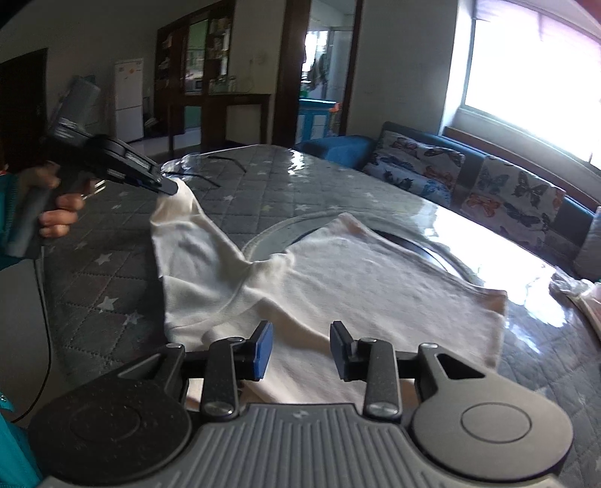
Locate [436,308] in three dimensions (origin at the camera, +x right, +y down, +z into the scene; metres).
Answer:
(0.155, 0.055, 0.291)

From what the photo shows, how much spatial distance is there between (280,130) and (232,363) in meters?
2.951

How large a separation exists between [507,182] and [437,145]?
556 millimetres

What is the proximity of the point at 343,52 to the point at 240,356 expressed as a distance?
14.558ft

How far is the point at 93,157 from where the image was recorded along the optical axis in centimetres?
18.5

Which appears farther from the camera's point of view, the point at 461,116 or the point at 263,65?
the point at 263,65

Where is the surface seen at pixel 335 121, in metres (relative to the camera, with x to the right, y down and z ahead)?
(0.475, -1.937, 3.532)

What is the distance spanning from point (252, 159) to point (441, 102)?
1.676 metres

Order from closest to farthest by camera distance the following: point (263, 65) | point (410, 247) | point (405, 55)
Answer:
point (410, 247) → point (405, 55) → point (263, 65)

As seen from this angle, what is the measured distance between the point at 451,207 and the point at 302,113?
2310mm

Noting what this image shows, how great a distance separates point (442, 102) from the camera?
1.571 meters

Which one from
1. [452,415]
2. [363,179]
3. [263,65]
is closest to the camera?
[452,415]

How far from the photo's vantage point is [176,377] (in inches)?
2.85

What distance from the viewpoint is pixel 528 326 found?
0.891ft

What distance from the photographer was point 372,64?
5.673 ft

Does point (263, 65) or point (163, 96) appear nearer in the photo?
point (263, 65)

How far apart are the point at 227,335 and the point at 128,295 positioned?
134 millimetres

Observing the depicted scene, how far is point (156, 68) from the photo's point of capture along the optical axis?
133.33 inches

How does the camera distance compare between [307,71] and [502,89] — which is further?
[307,71]

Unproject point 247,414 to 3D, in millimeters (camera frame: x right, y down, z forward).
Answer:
(-12, 34, 54)

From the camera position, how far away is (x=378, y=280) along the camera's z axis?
12.73 inches

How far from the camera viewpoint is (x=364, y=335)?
0.830 ft

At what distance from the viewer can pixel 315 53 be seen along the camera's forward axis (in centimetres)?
324.9
